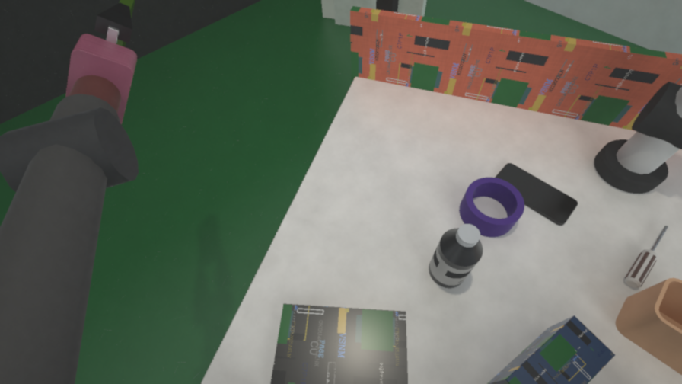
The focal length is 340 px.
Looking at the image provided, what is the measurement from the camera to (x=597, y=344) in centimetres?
44.7

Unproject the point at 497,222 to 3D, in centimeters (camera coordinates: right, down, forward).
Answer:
(26.8, 5.3, 58.3)

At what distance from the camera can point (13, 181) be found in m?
0.290

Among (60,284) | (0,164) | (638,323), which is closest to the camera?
(60,284)

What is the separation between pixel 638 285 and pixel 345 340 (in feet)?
1.566

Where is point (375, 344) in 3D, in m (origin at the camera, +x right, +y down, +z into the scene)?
(0.051, 0.227, 0.506)

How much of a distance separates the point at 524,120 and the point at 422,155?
0.261m

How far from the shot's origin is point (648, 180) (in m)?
0.632

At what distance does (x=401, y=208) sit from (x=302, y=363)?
0.325 meters

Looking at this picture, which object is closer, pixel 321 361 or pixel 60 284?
pixel 60 284

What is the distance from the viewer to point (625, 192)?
2.169ft

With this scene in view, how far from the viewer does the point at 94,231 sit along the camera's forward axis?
259 mm

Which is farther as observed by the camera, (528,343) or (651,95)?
(651,95)

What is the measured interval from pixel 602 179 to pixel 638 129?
0.126 metres

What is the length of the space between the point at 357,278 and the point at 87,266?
422mm

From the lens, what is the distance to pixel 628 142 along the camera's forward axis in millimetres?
641

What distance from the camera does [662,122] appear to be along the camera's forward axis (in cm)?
55.1

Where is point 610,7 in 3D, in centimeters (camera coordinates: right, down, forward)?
(157.0, -107.7, 198.6)

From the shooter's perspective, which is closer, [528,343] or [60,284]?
[60,284]

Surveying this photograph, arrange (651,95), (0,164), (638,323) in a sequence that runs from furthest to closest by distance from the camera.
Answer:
1. (651,95)
2. (638,323)
3. (0,164)

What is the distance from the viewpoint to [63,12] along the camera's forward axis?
1750 mm

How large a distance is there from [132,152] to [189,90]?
1.783m

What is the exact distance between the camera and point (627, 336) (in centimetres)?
51.6
